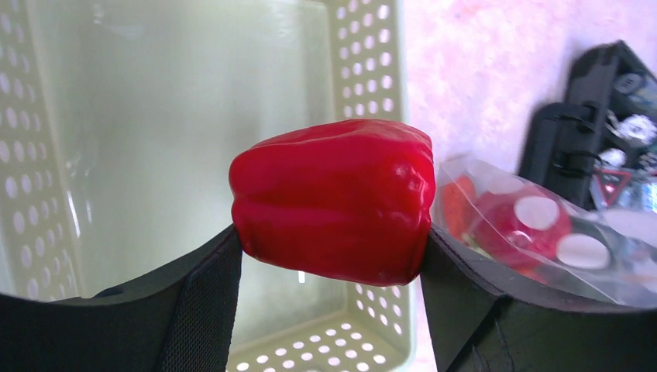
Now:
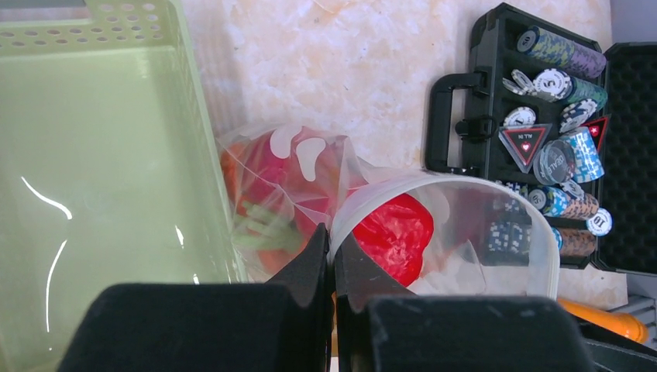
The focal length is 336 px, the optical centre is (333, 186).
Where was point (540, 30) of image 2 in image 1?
[646, 76]
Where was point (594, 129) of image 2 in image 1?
out of view
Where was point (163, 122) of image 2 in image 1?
[299, 98]
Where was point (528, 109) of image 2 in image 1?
[619, 151]
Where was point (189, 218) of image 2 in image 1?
hidden
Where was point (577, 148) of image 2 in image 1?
[651, 197]
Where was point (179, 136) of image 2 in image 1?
[312, 119]
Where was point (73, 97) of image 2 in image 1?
[206, 46]
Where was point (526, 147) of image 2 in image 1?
[610, 189]
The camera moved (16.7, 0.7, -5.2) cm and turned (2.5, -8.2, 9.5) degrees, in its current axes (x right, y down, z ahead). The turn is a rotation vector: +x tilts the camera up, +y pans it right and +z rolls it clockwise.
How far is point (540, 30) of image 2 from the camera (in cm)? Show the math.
In image 1: (646, 76)
Lens distortion: small
With the camera's turn undone = (646, 76) rotated by (-2.5, 8.2, -9.5) degrees = (716, 15)
Parallax in x = 716 - 540 = 176 px
Pixels from centre = 716 - 333 = 383 px
Depth = (focal length * move right - pixels from centre * move ahead) / parallax = (336 * 16.7 - 383 * (-5.2)) / 176 = (5611.2 - (-1991.6)) / 176 = 7602.8 / 176 = 43.2 cm
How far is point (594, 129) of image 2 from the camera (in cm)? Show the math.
In image 1: out of view, so can't triangulate
Estimated depth ≈ 46.9 cm
